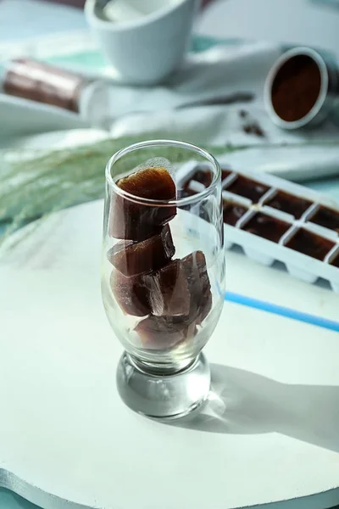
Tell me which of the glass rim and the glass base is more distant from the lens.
the glass base
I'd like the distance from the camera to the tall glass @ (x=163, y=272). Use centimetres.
59.4 cm
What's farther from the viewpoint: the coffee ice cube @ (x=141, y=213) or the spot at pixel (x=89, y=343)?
the spot at pixel (x=89, y=343)
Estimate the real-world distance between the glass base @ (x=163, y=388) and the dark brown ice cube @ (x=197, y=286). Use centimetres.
8.9 cm
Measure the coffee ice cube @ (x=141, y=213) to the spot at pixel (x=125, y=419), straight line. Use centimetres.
13.7 cm
